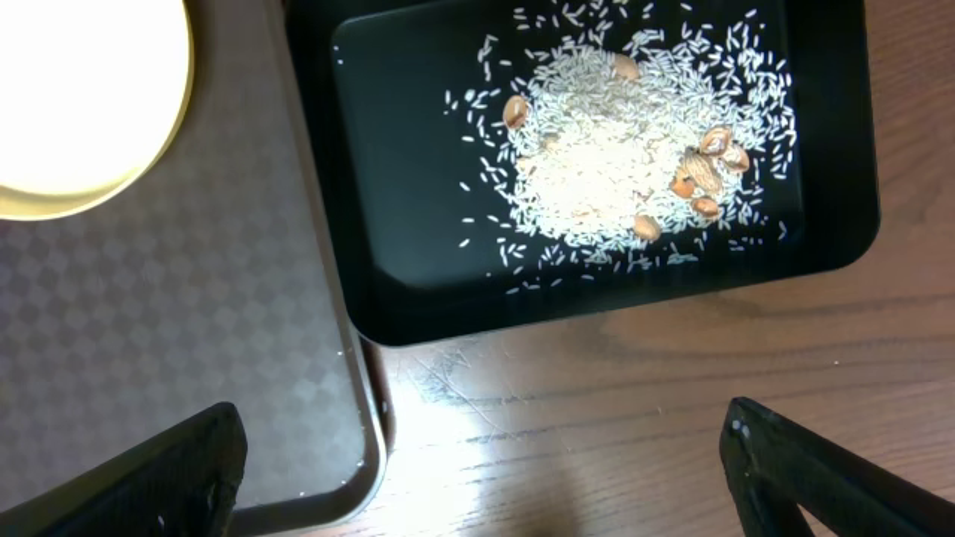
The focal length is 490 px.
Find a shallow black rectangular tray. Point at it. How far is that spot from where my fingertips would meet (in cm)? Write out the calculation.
Where the fingertips would meet: pixel (472, 444), depth ≈ 9.5 cm
Shallow black rectangular tray: pixel (390, 254), depth ≈ 28.0 cm
Ahead = object depth - fingertip depth = 28.0 - 9.5 = 18.5 cm
Right of the fingertips ≈ -4.8 cm
Down from the fingertips ≈ -4.2 cm
Distance = √(ahead² + right² + down²) = √(18.5² + (-4.8)² + (-4.2)²) = 19.6 cm
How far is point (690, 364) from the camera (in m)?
0.291
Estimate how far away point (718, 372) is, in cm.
29.2
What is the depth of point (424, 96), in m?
0.269
